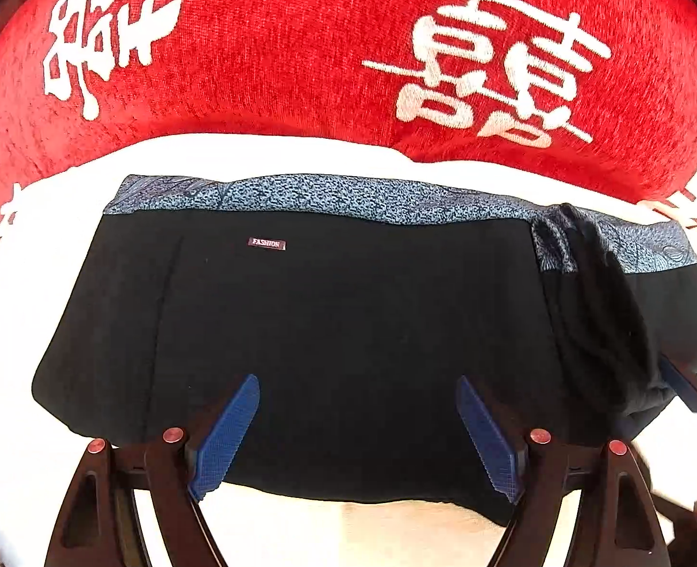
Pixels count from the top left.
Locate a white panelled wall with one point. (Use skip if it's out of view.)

skip

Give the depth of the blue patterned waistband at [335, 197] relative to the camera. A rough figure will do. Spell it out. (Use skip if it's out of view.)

Twenty-one centimetres.

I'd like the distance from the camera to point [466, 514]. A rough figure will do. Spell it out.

Seventeen centimetres.

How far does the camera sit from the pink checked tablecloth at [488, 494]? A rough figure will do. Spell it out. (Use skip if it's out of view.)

skip

